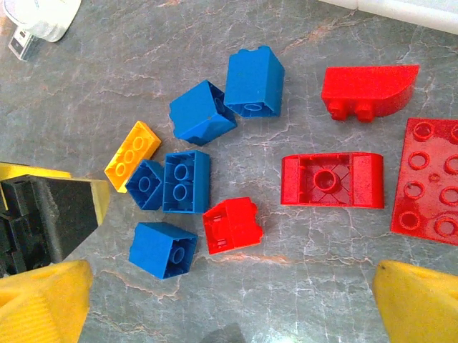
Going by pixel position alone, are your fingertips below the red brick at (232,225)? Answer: Yes.
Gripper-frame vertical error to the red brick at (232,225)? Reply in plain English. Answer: In the end effector's frame, the vertical correction needed to align with the red brick at (232,225) is 3.7cm down.
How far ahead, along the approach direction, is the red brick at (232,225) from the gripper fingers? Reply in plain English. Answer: Measured along the approach axis, the fingertips are short of the red brick at (232,225) by 7.5cm.
